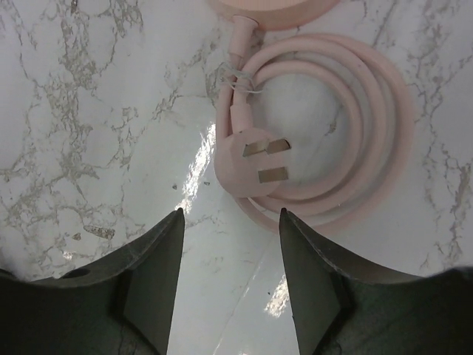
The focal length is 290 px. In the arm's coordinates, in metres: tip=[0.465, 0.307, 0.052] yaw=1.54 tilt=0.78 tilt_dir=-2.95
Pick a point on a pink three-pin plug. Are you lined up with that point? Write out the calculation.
Pink three-pin plug: at (255, 163)
Spot straight below the gripper: (240, 208)
Gap right in the picture ≈ 0.011 m
Gap up in the picture ≈ 0.028 m
Picture right, in the arm's axes = (cos(yaw), sin(yaw)) = (cos(1.54), sin(1.54)) = (0.031, 1.000)
Picture up, in the arm's axes = (-sin(yaw), cos(yaw)) = (-1.000, 0.031)
Move = gap right * picture right + gap up * picture up = 0.011 * (0.031, 1.000) + 0.028 * (-1.000, 0.031) = (-0.028, 0.012) m
New position = tip + move = (0.465, 0.307) + (-0.028, 0.012) = (0.437, 0.319) m
Length of the move = sqrt((-0.028)^2 + 0.012^2) = 0.030 m
Lined up (within 0.02 m)? 0.030 >= 0.02, so no
